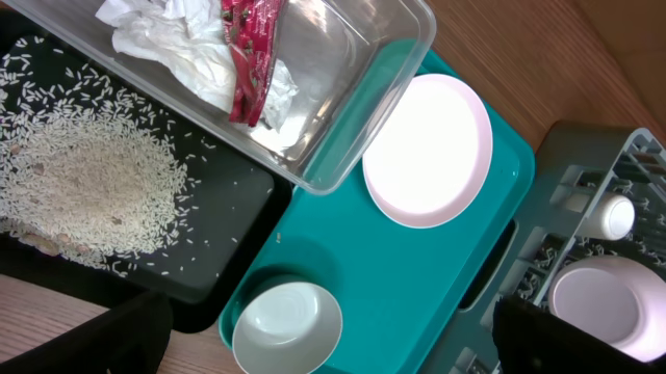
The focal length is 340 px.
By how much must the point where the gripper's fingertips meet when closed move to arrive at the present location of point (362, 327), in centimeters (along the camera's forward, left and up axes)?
(35.9, -3.8, -15.5)

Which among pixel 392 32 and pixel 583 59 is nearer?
pixel 392 32

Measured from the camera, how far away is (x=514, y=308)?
8.6 cm

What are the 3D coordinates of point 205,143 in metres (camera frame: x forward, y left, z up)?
(0.338, 0.130, 0.045)

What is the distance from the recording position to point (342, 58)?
0.36 metres

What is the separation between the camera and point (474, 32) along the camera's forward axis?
1.385 feet

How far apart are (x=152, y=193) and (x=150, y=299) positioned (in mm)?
279

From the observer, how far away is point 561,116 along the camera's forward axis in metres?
0.51

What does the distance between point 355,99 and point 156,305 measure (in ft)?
1.01

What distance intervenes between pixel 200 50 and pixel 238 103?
52mm

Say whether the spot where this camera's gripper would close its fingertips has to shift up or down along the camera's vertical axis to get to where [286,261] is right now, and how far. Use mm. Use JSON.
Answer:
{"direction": "down", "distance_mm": 52}

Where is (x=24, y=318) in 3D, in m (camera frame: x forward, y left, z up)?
(0.317, 0.293, -0.123)

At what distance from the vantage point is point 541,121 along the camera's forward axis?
0.49 m

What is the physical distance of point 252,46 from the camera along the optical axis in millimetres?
286

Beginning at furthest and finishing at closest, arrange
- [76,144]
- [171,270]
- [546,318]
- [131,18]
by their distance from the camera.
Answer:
[171,270] > [76,144] > [131,18] > [546,318]

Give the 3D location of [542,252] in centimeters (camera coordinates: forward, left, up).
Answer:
(43.7, -27.1, -8.5)

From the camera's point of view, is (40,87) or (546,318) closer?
(546,318)

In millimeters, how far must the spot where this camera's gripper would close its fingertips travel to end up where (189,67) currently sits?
258

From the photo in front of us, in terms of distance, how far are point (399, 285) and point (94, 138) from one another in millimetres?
386

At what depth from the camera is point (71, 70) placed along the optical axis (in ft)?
0.94

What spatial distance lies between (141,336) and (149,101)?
0.950 ft

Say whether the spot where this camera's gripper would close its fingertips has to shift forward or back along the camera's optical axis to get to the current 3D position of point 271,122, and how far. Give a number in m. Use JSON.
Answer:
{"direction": "forward", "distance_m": 0.231}

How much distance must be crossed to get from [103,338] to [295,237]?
0.33 metres

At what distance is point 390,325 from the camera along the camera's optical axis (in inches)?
18.50

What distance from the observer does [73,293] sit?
312mm

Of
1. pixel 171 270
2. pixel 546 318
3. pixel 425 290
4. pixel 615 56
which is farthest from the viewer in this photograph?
pixel 615 56

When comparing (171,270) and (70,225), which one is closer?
(70,225)
